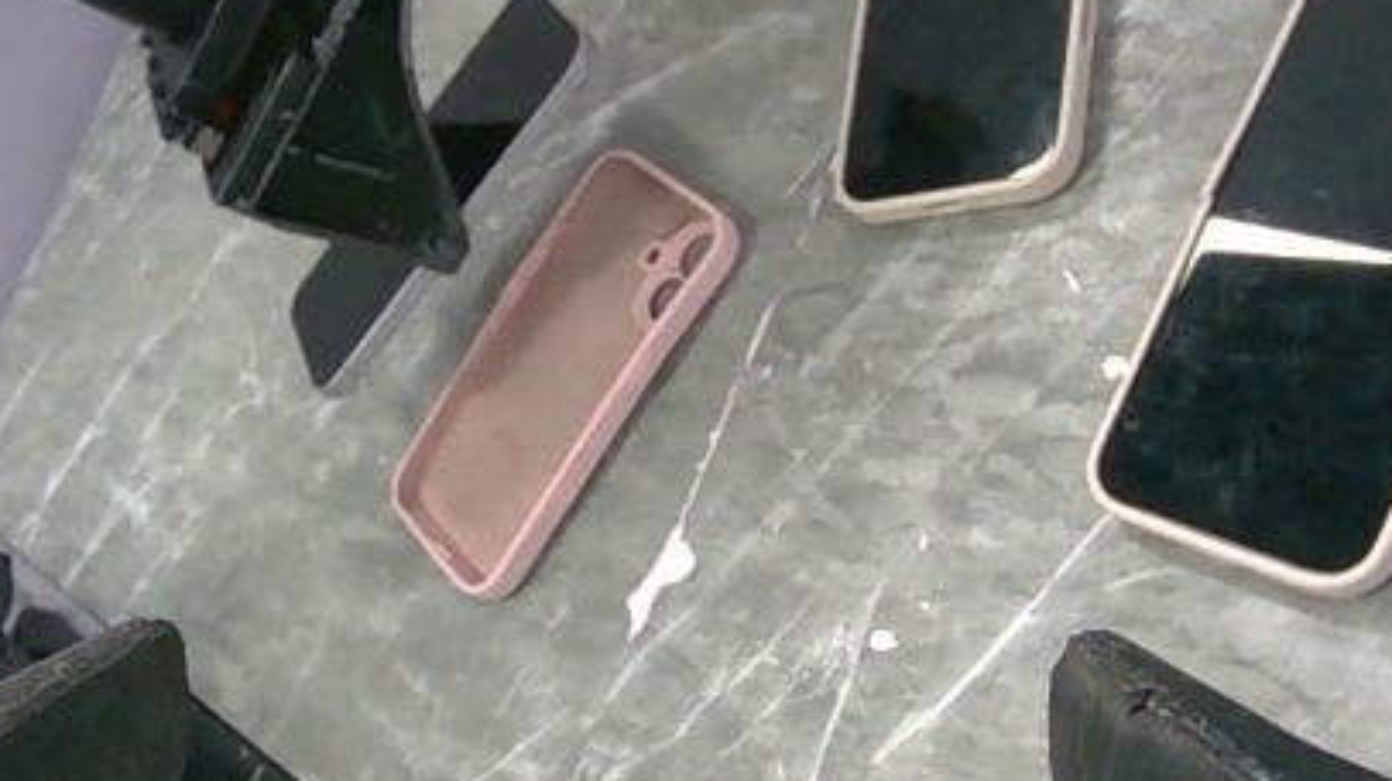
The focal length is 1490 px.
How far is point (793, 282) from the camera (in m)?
0.460
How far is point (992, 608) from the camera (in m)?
0.387
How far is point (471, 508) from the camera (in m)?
0.524
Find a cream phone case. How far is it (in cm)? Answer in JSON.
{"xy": [1239, 556], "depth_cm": 34.0}
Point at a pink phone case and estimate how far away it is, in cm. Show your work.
Location: (622, 275)
Edge pixels: (433, 554), (682, 185)
Apparent span = √((682 - 433)² + (554 - 185)²) = 445 px
True span ≈ 15.5 cm
Depth = focal length × true span / apparent span = 1490 × 15.5 / 445 = 51.9 cm
